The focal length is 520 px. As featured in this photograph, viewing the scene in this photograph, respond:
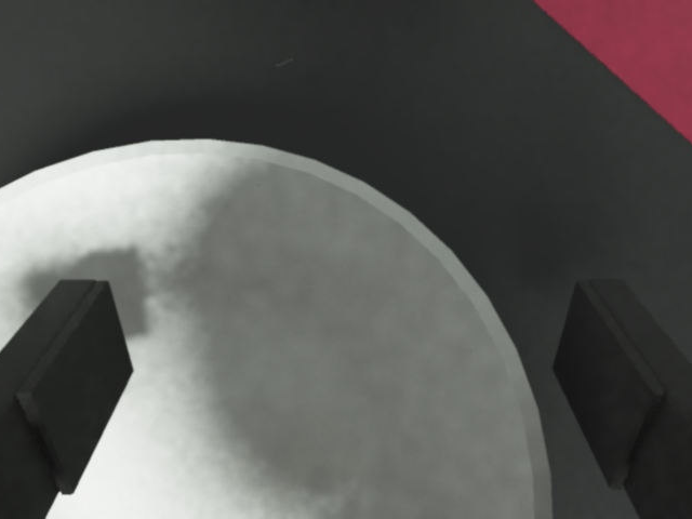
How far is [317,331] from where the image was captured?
4.55 inches

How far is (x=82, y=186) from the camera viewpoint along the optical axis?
0.322ft

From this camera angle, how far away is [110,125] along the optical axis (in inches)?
5.35

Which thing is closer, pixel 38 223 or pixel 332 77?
pixel 38 223

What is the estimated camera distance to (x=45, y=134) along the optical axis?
0.134 m

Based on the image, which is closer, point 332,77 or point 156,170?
point 156,170

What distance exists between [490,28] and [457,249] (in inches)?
2.80

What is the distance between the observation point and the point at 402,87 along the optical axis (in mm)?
146

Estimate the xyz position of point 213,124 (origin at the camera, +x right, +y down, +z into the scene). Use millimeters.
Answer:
(-35, -35, 138)

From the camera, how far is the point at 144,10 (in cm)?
14.8

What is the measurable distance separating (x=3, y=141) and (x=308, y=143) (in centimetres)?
7.6

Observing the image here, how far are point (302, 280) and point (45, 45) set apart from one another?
98mm

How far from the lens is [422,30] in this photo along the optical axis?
0.499 feet

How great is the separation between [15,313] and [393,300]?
0.074 meters

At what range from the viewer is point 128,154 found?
0.098 meters

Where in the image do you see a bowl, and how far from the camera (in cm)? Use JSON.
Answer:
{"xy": [242, 338], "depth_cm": 11.7}

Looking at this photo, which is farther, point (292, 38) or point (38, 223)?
point (292, 38)

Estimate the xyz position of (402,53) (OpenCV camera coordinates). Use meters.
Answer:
(0.016, -0.059, 0.149)
